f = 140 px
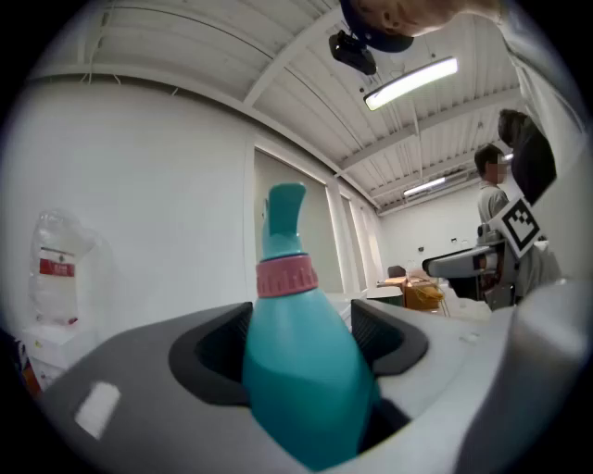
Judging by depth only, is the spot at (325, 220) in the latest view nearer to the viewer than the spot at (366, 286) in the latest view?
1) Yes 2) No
1
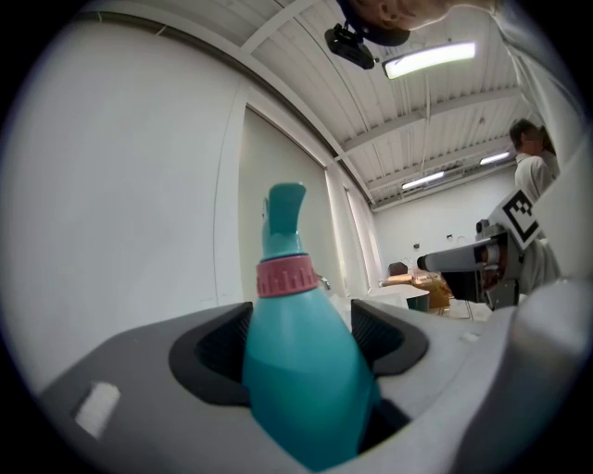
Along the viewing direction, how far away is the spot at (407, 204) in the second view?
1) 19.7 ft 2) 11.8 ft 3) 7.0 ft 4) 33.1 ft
2
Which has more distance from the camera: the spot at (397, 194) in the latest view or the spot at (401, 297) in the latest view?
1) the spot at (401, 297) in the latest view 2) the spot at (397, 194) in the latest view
2
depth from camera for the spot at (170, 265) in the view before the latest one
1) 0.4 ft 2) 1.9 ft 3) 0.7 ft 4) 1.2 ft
2
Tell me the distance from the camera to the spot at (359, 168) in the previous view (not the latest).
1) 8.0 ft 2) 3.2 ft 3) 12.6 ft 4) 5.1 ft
1
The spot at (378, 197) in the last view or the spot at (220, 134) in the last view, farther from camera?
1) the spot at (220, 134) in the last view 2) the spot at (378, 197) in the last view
2
